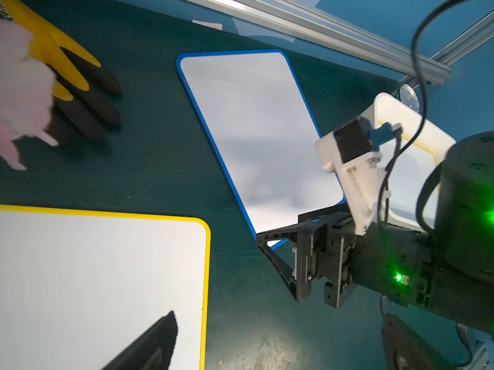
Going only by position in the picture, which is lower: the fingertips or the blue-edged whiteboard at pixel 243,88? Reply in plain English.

In the picture, the fingertips appear lower than the blue-edged whiteboard at pixel 243,88.

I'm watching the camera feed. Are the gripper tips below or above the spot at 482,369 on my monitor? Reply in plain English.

The gripper tips appear above the spot at 482,369 in the picture.

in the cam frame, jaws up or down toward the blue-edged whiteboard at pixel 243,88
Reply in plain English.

Up in the wrist-cam view.

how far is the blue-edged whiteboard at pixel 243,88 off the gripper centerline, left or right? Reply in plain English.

56 millimeters to the left to line up with the blue-edged whiteboard at pixel 243,88.

